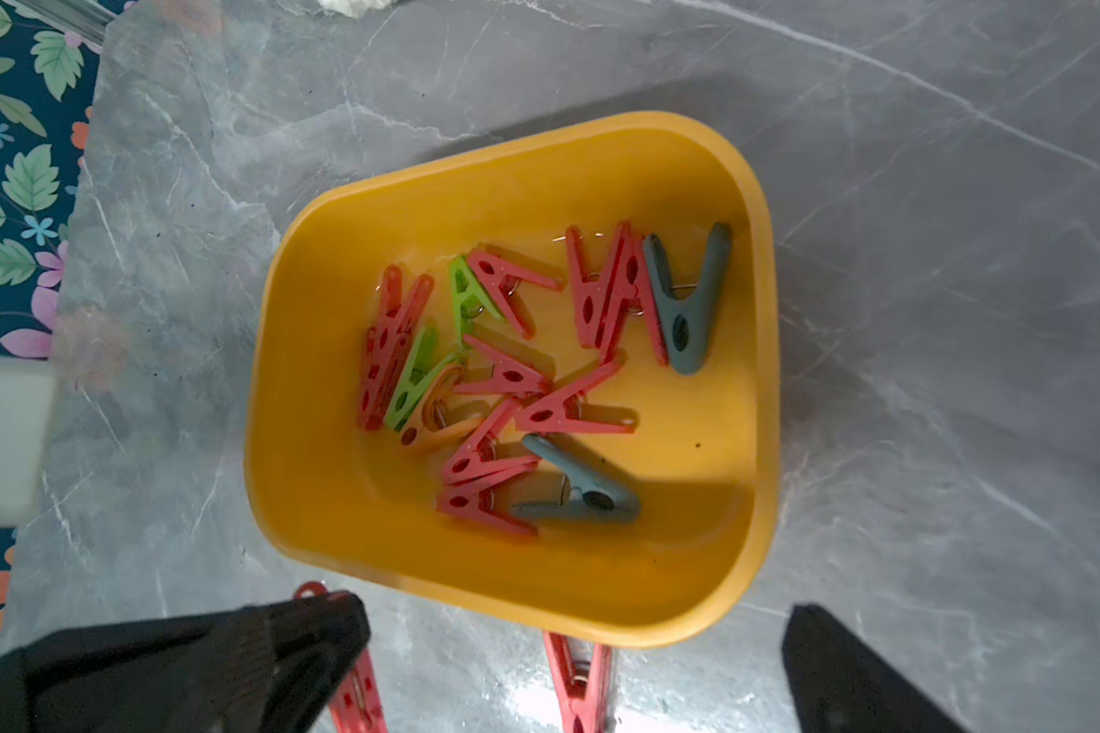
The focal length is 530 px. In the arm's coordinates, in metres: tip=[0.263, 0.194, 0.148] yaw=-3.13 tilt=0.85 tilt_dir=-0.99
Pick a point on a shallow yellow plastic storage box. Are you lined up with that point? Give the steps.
Shallow yellow plastic storage box: at (703, 449)
Going straight down, the gripper lands at: (691, 547)
Error right in the image ~ 0.005 m
Error up in the image ~ 0.035 m
Image right, in the arm's axes = (cos(yaw), sin(yaw)) = (cos(-3.13), sin(-3.13)) = (-1.000, -0.012)
Image up, in the arm's axes = (-sin(yaw), cos(yaw)) = (0.012, -1.000)
Move = error right * image right + error up * image up = 0.005 * (-1.000, -0.012) + 0.035 * (0.012, -1.000) = (-0.005, -0.035) m
Target = tip + move = (0.263, 0.194) + (-0.005, -0.035) = (0.258, 0.159) m
Distance to move = sqrt((-0.005)**2 + (-0.035)**2) = 0.035 m
Lined up (within 0.02 m)? 0.035 >= 0.02, so no
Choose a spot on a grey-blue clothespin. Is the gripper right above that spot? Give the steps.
Grey-blue clothespin: at (687, 315)
Going straight down, the gripper lands at: (691, 547)
Error right in the image ~ 0.005 m
Error up in the image ~ 0.084 m
Image right, in the arm's axes = (cos(yaw), sin(yaw)) = (cos(-3.13), sin(-3.13)) = (-1.000, -0.012)
Image up, in the arm's axes = (-sin(yaw), cos(yaw)) = (0.012, -1.000)
Move = error right * image right + error up * image up = 0.005 * (-1.000, -0.012) + 0.084 * (0.012, -1.000) = (-0.004, -0.084) m
Target = tip + move = (0.263, 0.194) + (-0.004, -0.084) = (0.259, 0.110) m
Distance to move = sqrt((-0.004)**2 + (-0.084)**2) = 0.084 m
Lined up (within 0.02 m)? 0.084 >= 0.02, so no
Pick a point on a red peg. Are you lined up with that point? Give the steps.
Red peg: at (515, 377)
Going straight down, the gripper lands at: (691, 547)
Error right in the image ~ -0.078 m
Error up in the image ~ 0.067 m
Image right, in the arm's axes = (cos(yaw), sin(yaw)) = (cos(-3.13), sin(-3.13)) = (-1.000, -0.012)
Image up, in the arm's axes = (-sin(yaw), cos(yaw)) = (0.012, -1.000)
Move = error right * image right + error up * image up = -0.078 * (-1.000, -0.012) + 0.067 * (0.012, -1.000) = (0.079, -0.066) m
Target = tip + move = (0.263, 0.194) + (0.079, -0.066) = (0.342, 0.128) m
Distance to move = sqrt(0.079**2 + (-0.066)**2) = 0.103 m
Lined up (within 0.02 m)? 0.103 >= 0.02, so no
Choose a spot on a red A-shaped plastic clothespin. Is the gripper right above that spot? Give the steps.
Red A-shaped plastic clothespin: at (582, 691)
Going straight down, the gripper lands at: (691, 547)
Error right in the image ~ -0.049 m
Error up in the image ~ -0.057 m
Image right, in the arm's axes = (cos(yaw), sin(yaw)) = (cos(-3.13), sin(-3.13)) = (-1.000, -0.012)
Image up, in the arm's axes = (-sin(yaw), cos(yaw)) = (0.012, -1.000)
Move = error right * image right + error up * image up = -0.049 * (-1.000, -0.012) + (-0.057) * (0.012, -1.000) = (0.048, 0.058) m
Target = tip + move = (0.263, 0.194) + (0.048, 0.058) = (0.311, 0.252) m
Distance to move = sqrt(0.048**2 + 0.058**2) = 0.075 m
Lined up (within 0.02 m)? 0.075 >= 0.02, so no
